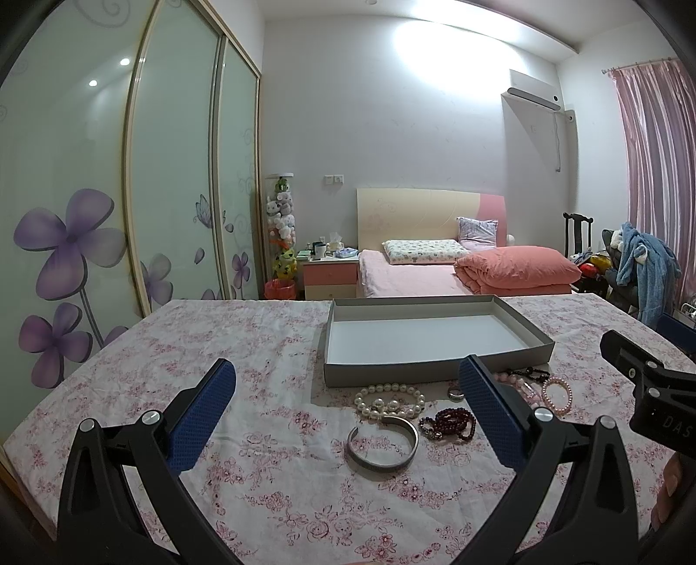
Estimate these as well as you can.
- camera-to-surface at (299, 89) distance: 6.5 ft.
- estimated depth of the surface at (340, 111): 6.8 ft.
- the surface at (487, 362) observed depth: 0.9 ft.
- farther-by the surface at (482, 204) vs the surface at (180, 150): 4.0 ft.
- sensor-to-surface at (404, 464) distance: 0.6 ft.
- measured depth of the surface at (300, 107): 6.7 ft.
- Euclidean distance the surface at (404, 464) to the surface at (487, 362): 0.6 ft.
